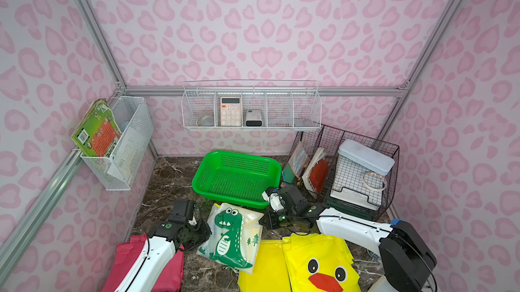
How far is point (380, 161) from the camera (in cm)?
88.0
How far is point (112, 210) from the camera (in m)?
0.920
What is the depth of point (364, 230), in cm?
51.9
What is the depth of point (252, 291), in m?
0.797
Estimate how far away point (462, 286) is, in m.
0.754
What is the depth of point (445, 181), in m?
0.813
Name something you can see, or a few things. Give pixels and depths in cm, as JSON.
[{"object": "white paper sheet", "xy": [125, 161], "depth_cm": 83.7}, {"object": "white plastic lidded box", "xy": [360, 170], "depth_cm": 88.7}, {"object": "white wire shelf", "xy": [219, 104], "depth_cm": 95.0}, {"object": "small grey white device", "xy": [253, 118], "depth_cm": 93.7}, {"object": "red white booklet", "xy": [314, 178], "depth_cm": 103.3}, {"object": "colourful picture book", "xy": [298, 160], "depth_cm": 110.5}]
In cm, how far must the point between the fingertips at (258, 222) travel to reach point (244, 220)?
5.3
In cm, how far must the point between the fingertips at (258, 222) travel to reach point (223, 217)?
13.2
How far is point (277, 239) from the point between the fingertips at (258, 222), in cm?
13.5
